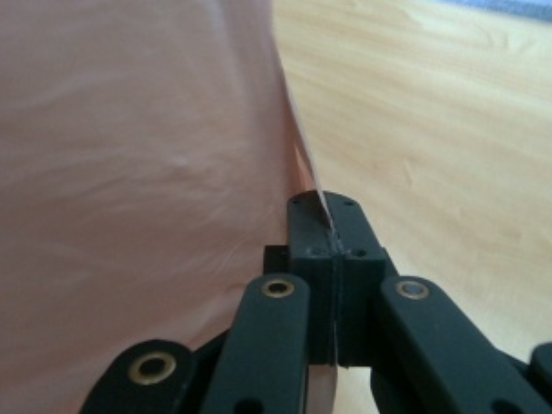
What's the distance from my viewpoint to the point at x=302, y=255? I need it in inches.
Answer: Estimated at 3.2 inches.
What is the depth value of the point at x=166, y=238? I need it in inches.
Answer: Roughly 9.4 inches from the viewpoint.
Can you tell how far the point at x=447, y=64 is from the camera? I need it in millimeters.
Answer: About 334 millimeters from the camera.
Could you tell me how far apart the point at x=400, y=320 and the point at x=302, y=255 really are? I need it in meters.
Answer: ~0.025 meters
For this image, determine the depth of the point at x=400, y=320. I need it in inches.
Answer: Maybe 2.5 inches.
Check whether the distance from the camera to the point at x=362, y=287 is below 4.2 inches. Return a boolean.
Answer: True
